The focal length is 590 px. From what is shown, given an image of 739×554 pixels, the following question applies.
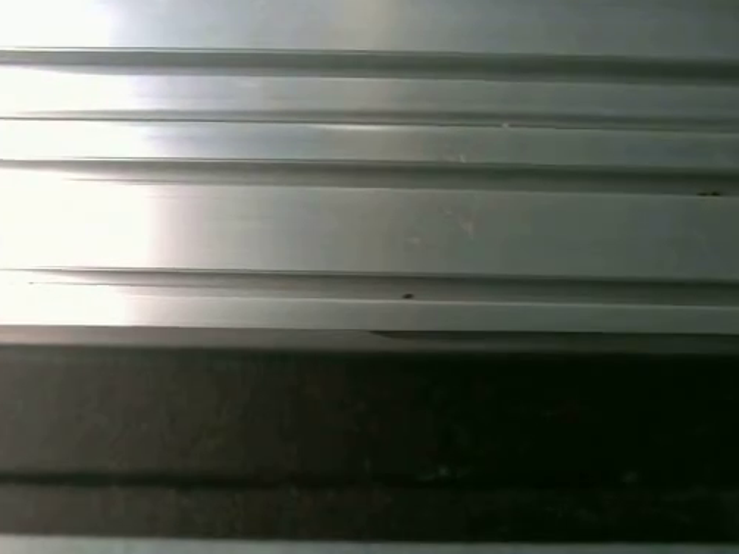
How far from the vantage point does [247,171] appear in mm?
212

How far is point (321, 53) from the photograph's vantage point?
213 mm

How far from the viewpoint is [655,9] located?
0.218 meters

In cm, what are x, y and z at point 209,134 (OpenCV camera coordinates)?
(-5.8, -5.1, 21.1)

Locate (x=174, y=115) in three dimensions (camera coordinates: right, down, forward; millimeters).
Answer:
(-70, -58, 210)

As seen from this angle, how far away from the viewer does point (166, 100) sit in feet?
0.688

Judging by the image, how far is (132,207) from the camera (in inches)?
8.33

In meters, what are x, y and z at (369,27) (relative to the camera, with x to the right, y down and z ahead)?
(0.000, -0.089, 0.214)

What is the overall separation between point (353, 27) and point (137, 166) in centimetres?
9.3

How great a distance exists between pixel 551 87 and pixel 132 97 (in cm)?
15.0

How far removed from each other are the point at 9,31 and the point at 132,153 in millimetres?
63

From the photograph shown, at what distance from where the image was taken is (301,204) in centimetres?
21.3

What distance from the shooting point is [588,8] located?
0.217 meters

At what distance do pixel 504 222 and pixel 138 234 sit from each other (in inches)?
5.28

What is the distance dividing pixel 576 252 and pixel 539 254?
1.4 cm

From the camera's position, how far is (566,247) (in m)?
0.219

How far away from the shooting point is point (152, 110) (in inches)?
8.25

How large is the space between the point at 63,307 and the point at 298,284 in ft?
0.297
